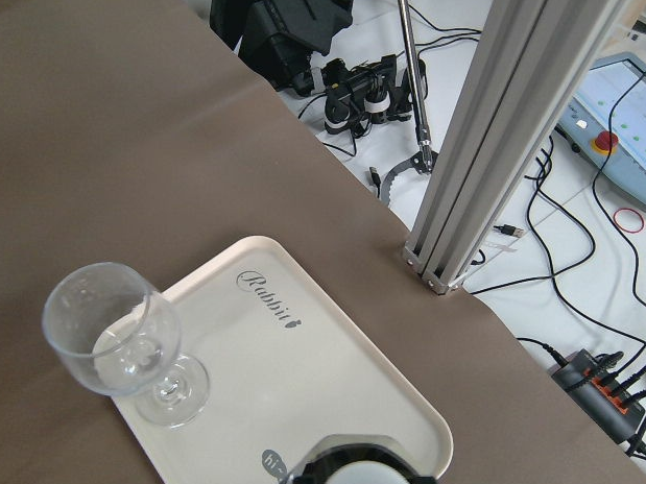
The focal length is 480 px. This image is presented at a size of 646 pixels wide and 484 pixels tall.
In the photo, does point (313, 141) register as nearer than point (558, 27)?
No

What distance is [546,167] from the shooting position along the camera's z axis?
74.3 cm

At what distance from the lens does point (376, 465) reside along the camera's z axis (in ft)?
0.458

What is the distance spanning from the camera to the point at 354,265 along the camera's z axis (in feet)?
1.752

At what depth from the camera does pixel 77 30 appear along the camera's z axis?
28.88 inches

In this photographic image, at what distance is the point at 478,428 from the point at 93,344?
340 millimetres

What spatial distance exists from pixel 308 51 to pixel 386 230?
37.2 cm

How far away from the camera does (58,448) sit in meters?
0.434

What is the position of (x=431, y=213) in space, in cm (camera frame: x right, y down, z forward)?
(10.1, -2.7, 44.9)

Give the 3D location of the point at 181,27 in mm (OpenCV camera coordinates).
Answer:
(-218, -330, 740)

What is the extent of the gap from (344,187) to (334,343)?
0.650 feet

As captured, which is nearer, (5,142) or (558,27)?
(558,27)

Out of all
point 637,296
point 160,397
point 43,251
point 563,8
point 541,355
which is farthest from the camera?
point 637,296

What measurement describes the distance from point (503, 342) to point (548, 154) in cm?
39.5

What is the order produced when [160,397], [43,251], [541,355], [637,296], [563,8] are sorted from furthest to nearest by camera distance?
[637,296] > [541,355] > [43,251] > [160,397] > [563,8]

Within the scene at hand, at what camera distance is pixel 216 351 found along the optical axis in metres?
0.482

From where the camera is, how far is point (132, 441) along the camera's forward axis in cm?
43.8

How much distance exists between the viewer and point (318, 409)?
0.455 m

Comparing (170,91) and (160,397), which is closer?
(160,397)

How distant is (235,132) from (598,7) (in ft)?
1.530

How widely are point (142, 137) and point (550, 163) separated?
1.967ft

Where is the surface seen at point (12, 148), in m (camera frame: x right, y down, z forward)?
(-0.396, -0.119, 0.611)

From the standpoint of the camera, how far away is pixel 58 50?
0.710 meters
